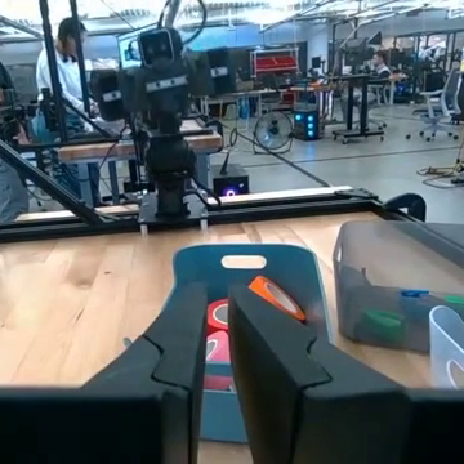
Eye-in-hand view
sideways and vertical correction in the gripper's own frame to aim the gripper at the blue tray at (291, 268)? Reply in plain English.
The sideways and vertical offset from the gripper's axis to the blue tray at (291, 268) is 10.4 centimetres to the right and 13.2 centimetres down.

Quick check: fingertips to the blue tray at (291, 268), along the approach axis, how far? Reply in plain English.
The forward offset of the blue tray at (291, 268) from the gripper's fingertips along the tool axis is 29.4 centimetres.

